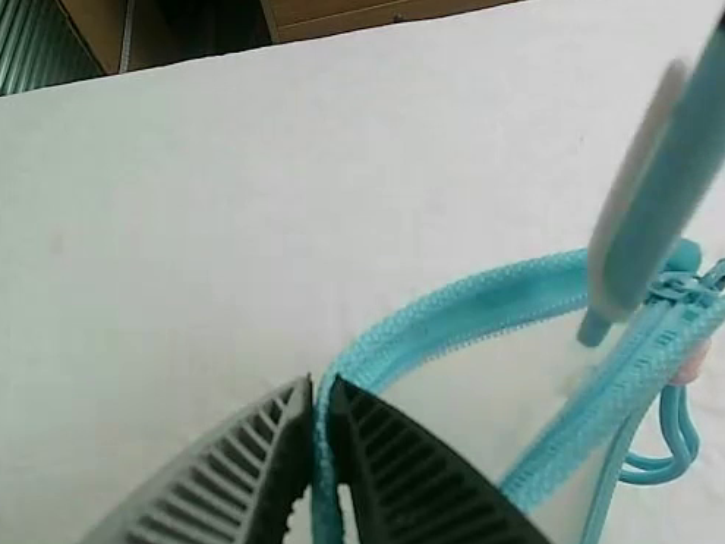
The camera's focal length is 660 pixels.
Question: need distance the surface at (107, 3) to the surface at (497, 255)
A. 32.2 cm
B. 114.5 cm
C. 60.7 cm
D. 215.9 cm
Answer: B

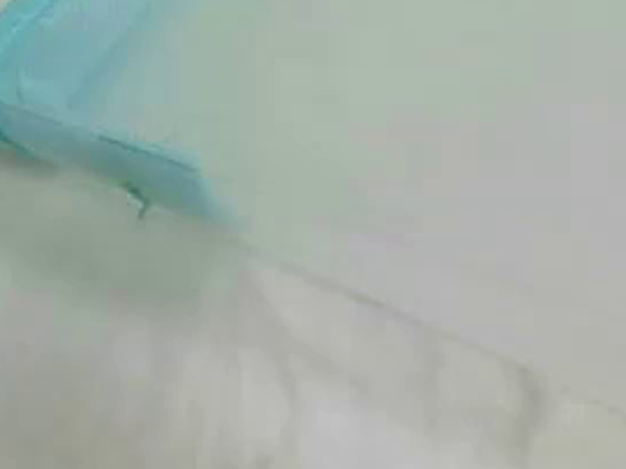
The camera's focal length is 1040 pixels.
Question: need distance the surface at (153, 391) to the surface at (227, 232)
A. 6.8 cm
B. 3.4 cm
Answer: B

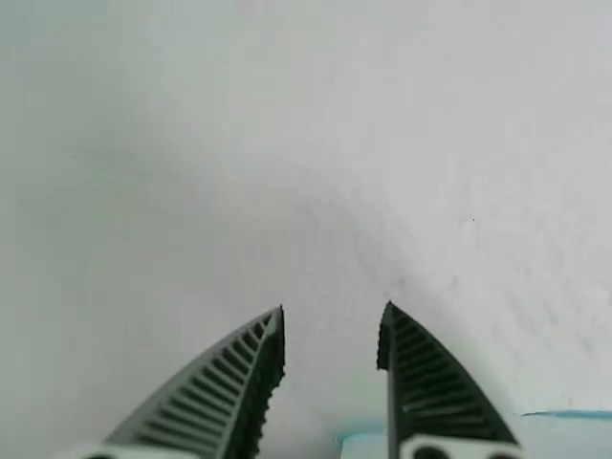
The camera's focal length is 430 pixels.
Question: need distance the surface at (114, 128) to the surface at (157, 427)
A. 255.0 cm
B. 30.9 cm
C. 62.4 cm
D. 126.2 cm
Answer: B

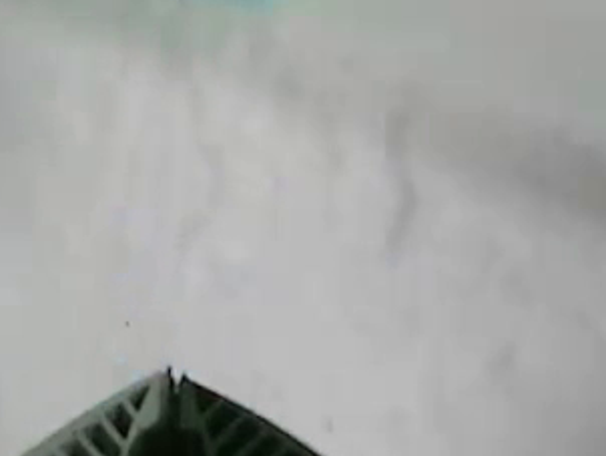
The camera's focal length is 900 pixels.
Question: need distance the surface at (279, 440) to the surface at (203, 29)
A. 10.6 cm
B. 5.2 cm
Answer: A

